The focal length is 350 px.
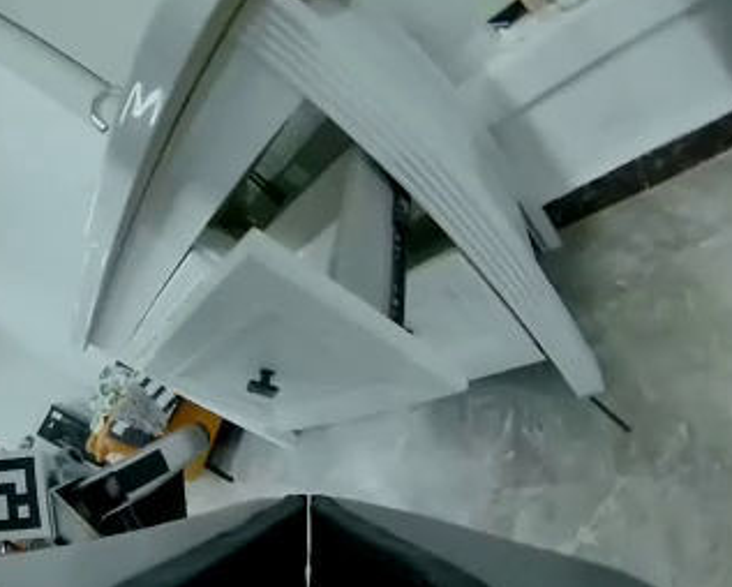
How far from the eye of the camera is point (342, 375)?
29.3 centimetres

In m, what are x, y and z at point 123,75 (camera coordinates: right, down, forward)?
(-0.720, -0.701, 0.839)

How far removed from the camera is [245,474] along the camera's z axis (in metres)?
1.207

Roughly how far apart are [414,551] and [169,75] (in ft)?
1.135

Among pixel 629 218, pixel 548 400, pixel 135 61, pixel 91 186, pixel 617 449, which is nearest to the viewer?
pixel 135 61

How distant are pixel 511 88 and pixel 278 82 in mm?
570

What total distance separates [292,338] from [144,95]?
0.255 meters

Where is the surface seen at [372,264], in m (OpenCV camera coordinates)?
(0.006, -0.023, 0.278)

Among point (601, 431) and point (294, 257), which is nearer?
point (294, 257)

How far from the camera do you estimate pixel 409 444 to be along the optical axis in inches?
31.49

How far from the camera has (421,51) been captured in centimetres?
59.3

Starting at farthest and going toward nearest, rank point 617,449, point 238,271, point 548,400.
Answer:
point 548,400 → point 617,449 → point 238,271

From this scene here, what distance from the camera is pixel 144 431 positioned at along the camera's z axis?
104.7 centimetres

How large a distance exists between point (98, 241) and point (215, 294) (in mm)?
357

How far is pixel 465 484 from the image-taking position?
0.640 meters

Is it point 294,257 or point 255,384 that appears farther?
point 255,384

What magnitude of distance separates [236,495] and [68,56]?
5.565ft

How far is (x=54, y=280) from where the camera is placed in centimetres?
149.3

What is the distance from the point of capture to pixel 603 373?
0.585 metres

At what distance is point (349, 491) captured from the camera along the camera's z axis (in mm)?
825

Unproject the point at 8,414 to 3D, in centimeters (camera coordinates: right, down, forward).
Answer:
(-393.0, 128.4, 251.8)

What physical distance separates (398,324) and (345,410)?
14.8 cm
